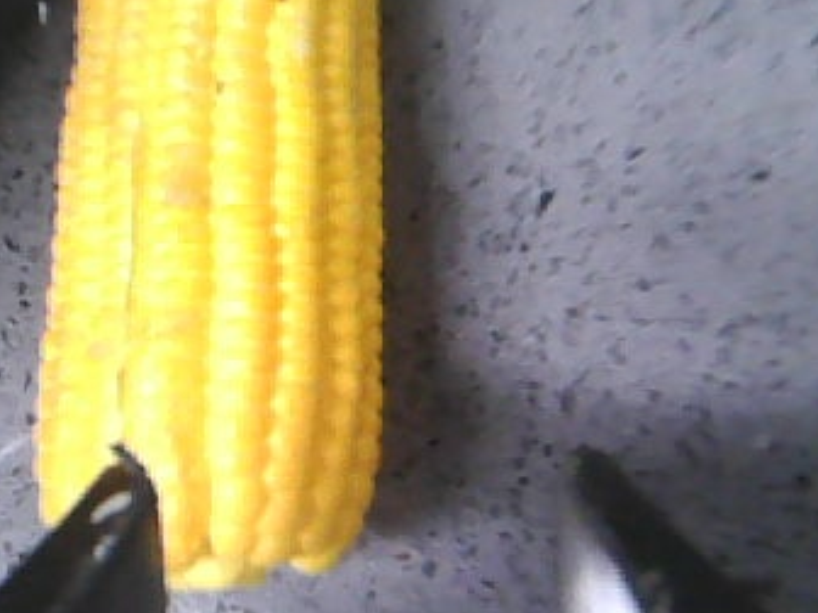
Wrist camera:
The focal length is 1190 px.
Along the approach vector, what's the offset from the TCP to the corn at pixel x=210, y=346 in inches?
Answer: 1.9
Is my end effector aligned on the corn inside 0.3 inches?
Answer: no
